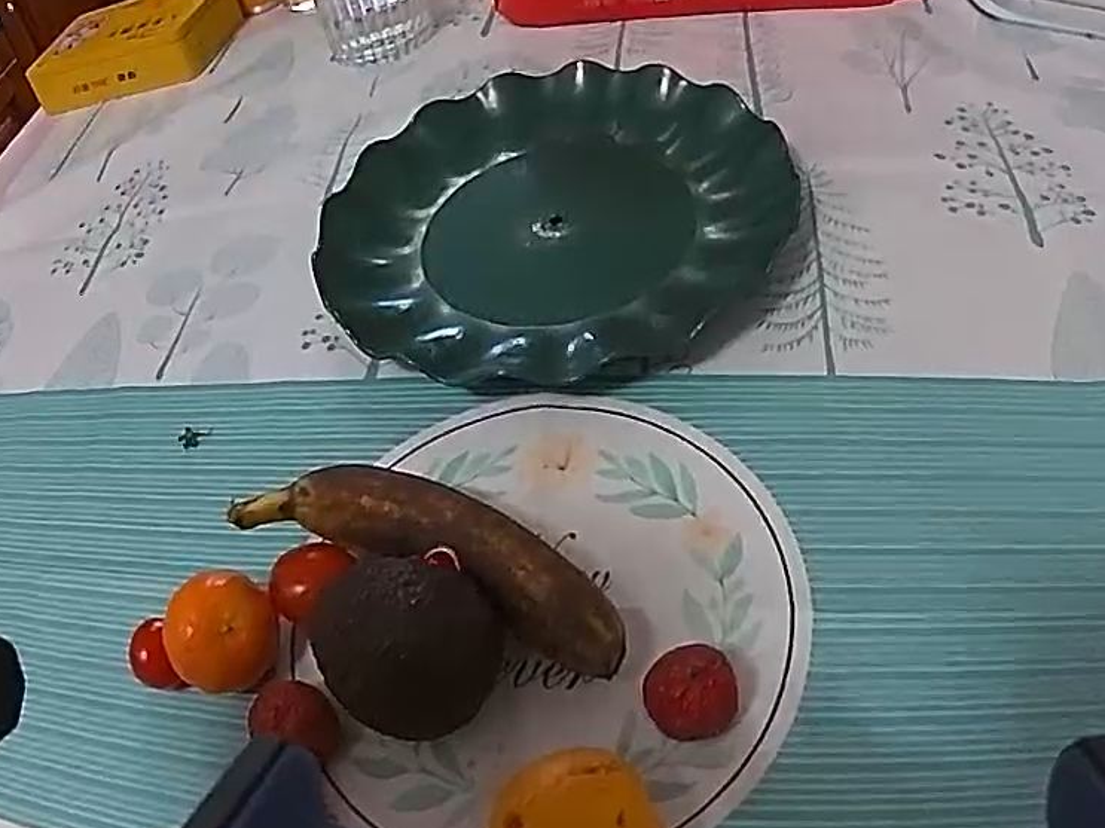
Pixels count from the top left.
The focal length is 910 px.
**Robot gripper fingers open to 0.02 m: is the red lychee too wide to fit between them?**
yes

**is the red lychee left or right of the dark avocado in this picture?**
right

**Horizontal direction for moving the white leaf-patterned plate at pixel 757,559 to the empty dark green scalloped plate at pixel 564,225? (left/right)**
left

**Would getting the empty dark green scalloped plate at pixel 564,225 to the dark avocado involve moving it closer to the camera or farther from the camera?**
closer

